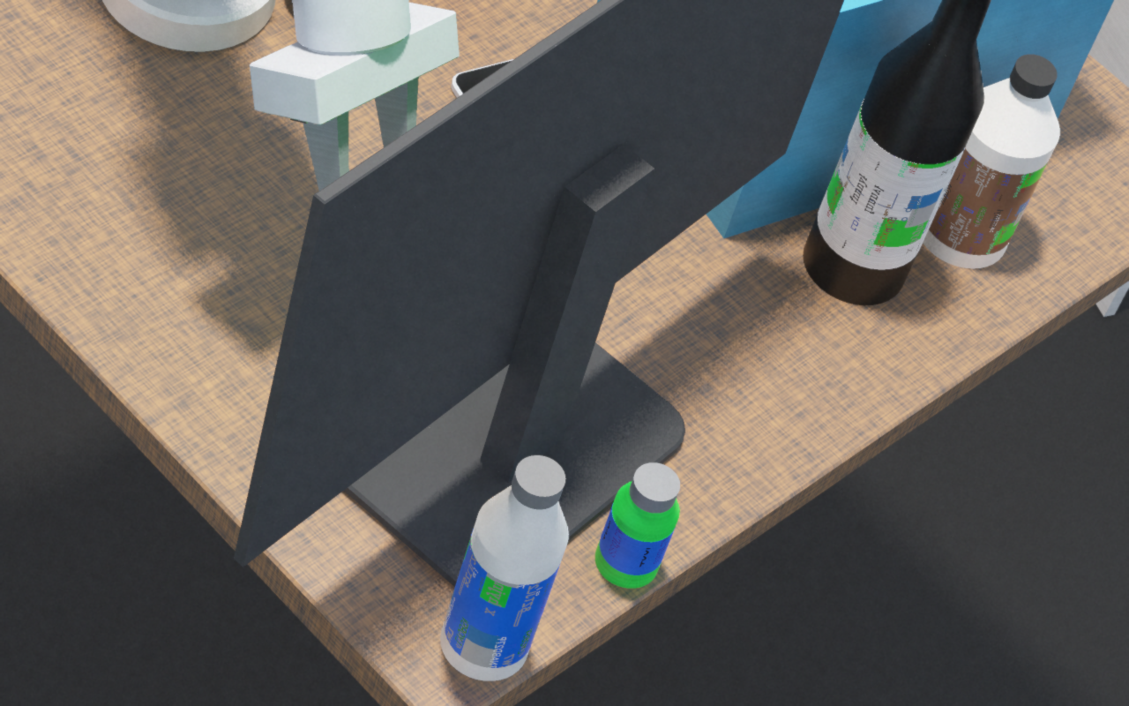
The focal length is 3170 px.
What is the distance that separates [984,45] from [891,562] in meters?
1.107

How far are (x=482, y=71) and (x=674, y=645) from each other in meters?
0.985

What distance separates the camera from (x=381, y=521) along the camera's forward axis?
2.030m

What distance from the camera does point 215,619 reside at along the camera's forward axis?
3038 mm

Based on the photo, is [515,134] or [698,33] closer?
[515,134]

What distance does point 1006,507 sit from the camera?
332.9cm

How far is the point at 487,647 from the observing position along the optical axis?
1945mm

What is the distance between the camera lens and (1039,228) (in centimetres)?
232.4

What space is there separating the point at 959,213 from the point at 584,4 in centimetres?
33.5

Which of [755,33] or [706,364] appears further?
[706,364]

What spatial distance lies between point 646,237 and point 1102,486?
1.440 m

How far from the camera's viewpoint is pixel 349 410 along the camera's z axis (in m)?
1.831

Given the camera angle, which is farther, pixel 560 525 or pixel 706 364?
pixel 706 364

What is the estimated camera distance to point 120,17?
7.387 feet

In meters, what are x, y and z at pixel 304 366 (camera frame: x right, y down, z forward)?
(-0.142, 0.007, 1.733)

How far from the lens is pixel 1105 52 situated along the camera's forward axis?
11.265 feet

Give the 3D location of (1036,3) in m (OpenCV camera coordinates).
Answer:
(0.332, -0.245, 2.226)

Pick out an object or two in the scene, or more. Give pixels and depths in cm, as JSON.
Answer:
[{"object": "bottle", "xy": [639, 527], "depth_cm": 199.4}]
